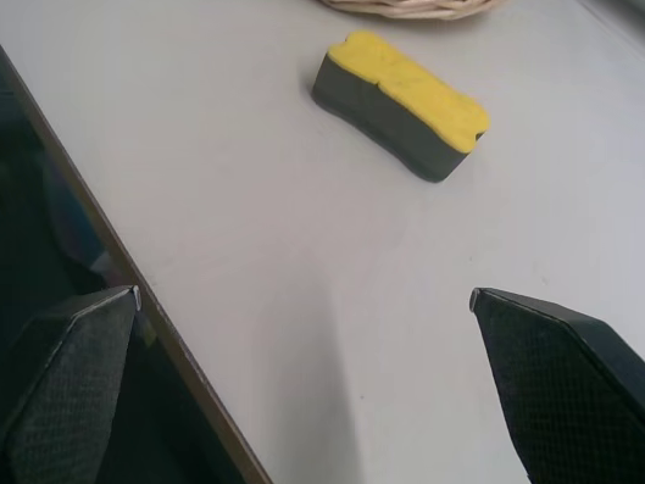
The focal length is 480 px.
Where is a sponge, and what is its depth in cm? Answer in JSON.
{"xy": [400, 103], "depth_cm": 19.9}
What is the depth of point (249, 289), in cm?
16.5
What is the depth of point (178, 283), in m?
0.161
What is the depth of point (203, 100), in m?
0.212
